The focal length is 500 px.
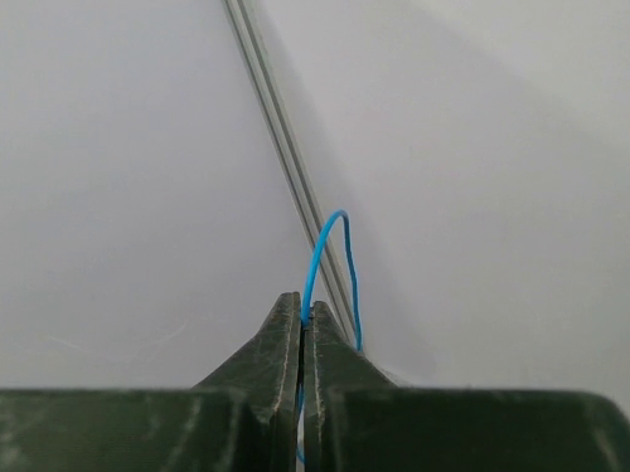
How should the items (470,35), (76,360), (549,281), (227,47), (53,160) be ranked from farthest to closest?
(227,47)
(76,360)
(53,160)
(549,281)
(470,35)

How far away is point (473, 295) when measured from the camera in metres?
0.70

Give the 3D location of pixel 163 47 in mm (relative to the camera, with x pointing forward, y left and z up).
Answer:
(714, 219, 272)

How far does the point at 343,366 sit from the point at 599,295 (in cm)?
55.0

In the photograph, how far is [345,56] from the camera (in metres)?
0.66

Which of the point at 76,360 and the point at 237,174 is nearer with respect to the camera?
the point at 76,360

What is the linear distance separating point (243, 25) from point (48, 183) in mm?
370

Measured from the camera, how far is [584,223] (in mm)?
517

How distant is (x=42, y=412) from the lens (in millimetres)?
33

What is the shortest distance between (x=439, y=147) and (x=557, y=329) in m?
0.27

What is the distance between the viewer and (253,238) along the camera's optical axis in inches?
33.65

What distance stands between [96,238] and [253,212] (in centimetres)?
25.8

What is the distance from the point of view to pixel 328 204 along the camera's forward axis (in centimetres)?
87.3

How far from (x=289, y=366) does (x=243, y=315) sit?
31.17 inches

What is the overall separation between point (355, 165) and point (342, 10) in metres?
0.22

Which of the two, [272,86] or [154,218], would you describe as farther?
[272,86]

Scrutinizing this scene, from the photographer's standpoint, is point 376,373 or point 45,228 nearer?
point 376,373

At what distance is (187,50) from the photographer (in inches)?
28.97

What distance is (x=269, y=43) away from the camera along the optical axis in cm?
77.6

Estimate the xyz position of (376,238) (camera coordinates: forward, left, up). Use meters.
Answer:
(0.815, -0.100, -0.004)

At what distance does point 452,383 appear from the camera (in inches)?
33.41

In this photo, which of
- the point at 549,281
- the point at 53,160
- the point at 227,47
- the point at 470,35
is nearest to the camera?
the point at 470,35

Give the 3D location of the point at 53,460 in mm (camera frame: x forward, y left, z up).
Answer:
(31, 17, -14)
